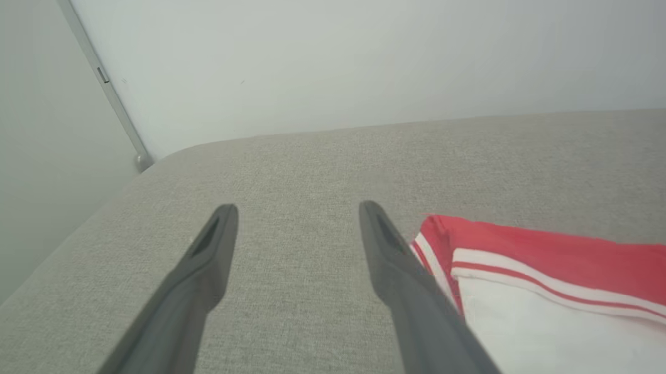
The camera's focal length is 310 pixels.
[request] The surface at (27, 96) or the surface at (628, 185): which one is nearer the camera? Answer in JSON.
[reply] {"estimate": "surface at (628, 185)"}
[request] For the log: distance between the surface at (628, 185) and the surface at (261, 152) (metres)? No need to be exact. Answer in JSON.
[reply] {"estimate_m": 0.39}
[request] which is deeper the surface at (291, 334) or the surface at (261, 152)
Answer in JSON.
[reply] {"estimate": "surface at (261, 152)"}
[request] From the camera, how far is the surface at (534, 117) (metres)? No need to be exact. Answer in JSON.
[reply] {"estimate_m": 0.41}
